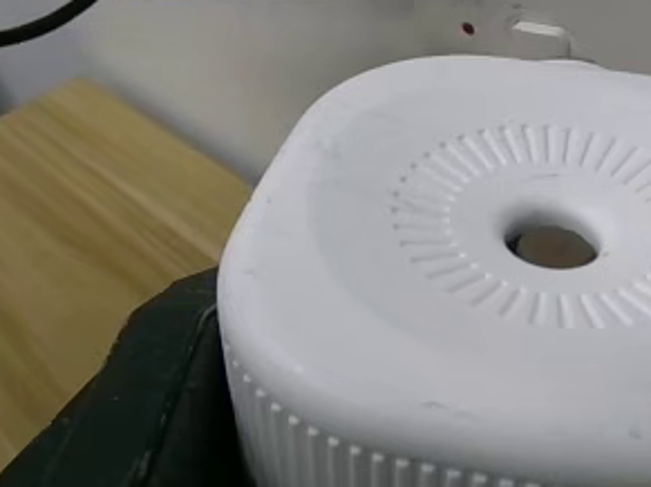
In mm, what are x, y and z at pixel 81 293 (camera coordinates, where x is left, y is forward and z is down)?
(129, 494, 27)

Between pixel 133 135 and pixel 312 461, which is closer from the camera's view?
pixel 312 461

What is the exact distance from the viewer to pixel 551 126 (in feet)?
0.299

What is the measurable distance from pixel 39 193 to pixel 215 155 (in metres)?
0.110

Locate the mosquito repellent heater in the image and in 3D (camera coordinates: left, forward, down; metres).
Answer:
[560, 322], at (-0.019, 0.068, 0.006)

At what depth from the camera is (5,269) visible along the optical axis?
0.525 metres

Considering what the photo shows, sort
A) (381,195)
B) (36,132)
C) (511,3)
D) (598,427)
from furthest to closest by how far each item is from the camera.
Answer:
(36,132) > (511,3) > (381,195) > (598,427)

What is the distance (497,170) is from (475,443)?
0.111ft

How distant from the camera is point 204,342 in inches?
3.12

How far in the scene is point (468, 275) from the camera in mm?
73

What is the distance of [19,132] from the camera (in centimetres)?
63.7

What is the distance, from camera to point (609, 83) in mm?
96

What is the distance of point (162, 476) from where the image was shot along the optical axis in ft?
0.221

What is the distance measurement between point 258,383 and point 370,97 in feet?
0.126

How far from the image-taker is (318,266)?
7.3 cm

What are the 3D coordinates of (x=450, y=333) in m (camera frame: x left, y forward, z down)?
(-0.010, 0.067, 0.007)

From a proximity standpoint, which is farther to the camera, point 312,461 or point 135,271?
point 135,271
